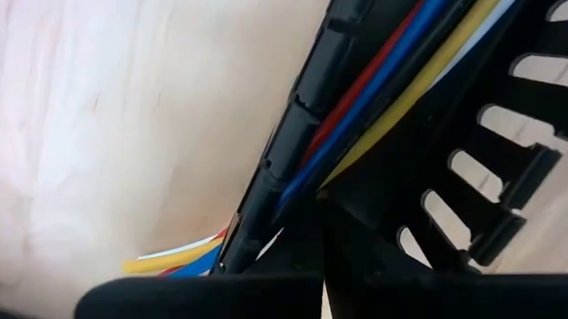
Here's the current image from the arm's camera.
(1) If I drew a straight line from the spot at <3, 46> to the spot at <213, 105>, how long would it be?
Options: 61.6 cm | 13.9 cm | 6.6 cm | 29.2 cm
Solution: 6.6 cm
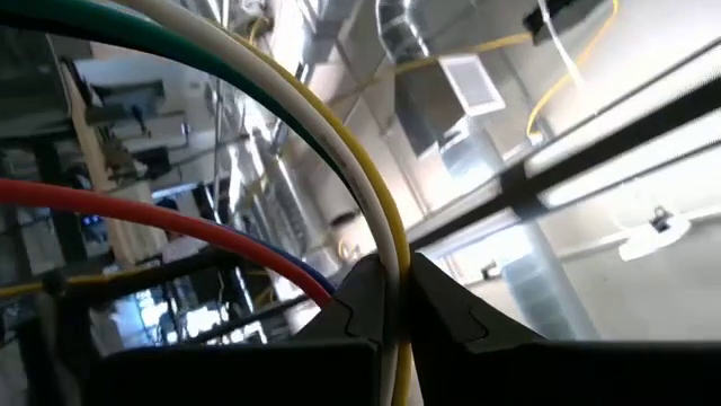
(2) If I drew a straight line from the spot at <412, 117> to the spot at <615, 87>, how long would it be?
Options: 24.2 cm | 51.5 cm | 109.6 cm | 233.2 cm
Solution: 109.6 cm
